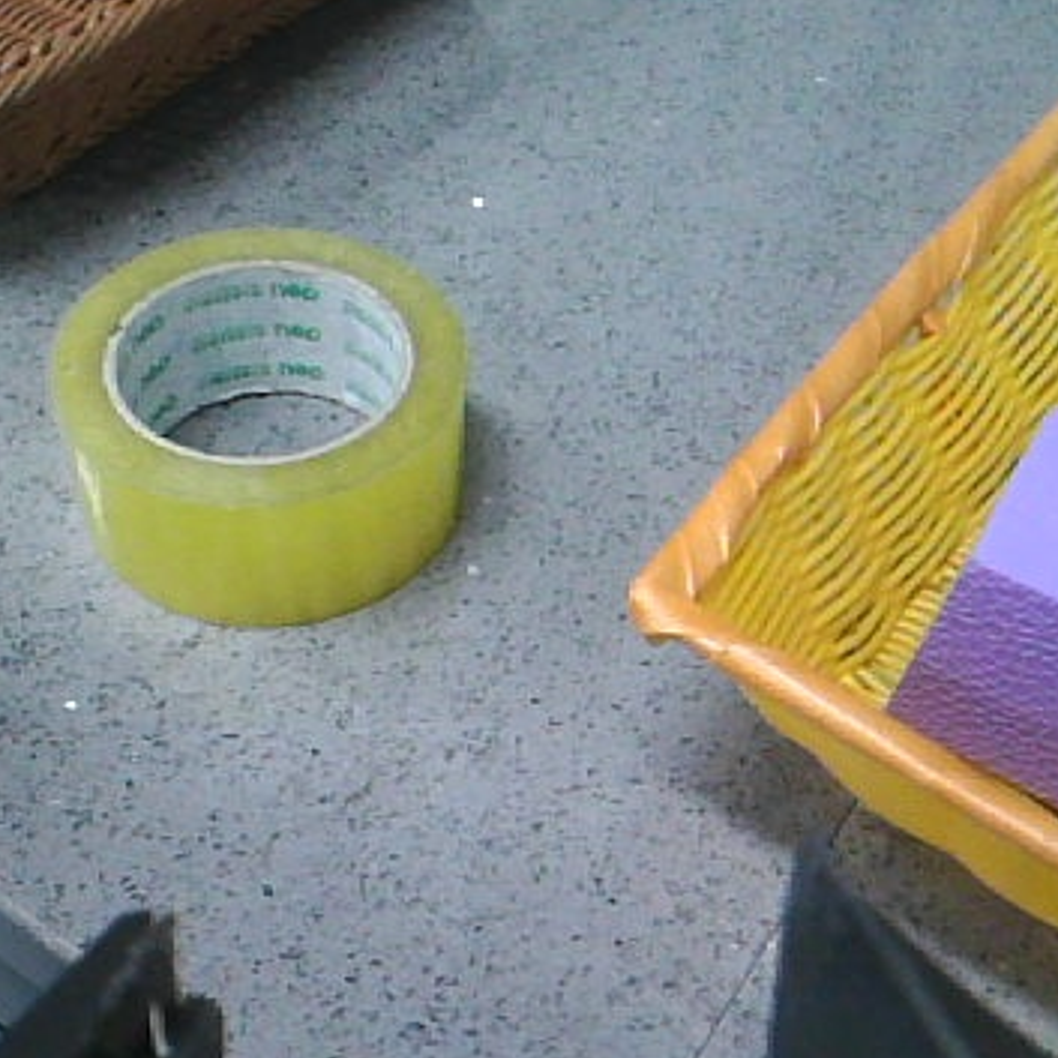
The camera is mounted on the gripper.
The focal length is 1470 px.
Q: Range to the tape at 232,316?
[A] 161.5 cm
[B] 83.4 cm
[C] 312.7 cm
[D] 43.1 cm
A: [D] 43.1 cm
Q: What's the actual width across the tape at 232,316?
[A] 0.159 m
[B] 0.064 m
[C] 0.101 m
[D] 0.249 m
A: [C] 0.101 m
